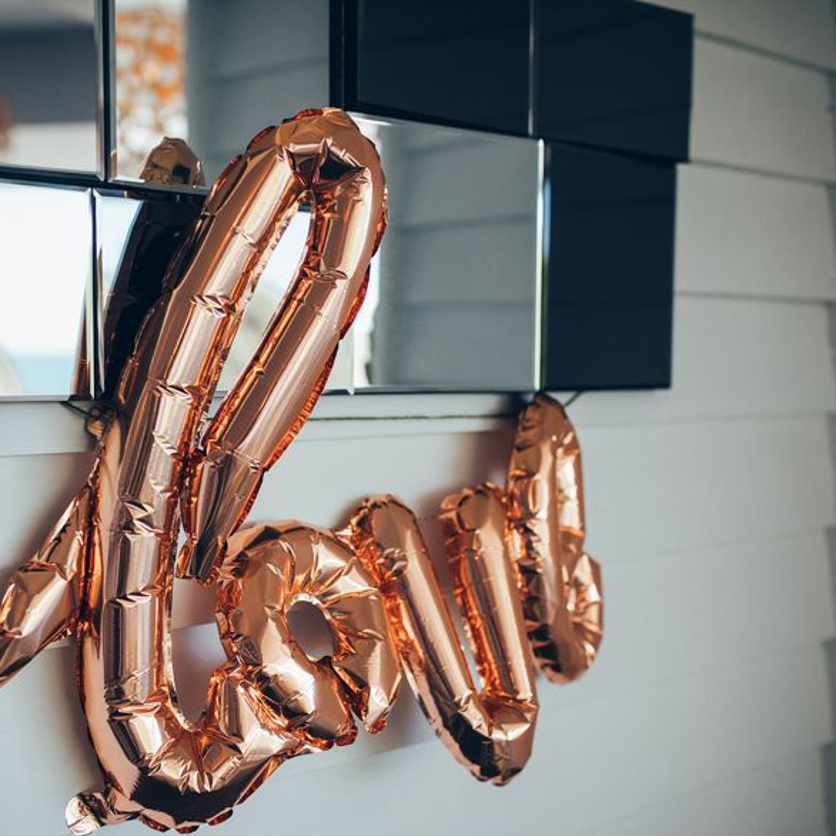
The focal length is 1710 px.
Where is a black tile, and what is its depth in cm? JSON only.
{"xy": [607, 271], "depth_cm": 185.8}
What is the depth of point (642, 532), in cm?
199.8
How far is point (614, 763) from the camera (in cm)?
199.3
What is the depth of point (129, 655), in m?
1.449
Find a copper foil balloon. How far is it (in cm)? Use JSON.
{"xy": [218, 481], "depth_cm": 145.2}
